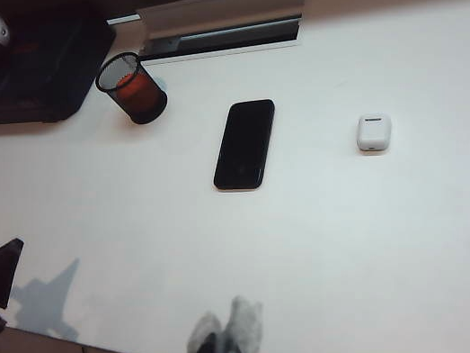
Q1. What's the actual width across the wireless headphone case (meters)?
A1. 0.046 metres

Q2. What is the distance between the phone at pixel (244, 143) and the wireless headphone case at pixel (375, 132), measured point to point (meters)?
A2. 0.203 metres

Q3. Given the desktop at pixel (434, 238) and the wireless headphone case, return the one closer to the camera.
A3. the desktop

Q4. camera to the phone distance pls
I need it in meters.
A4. 0.653 metres

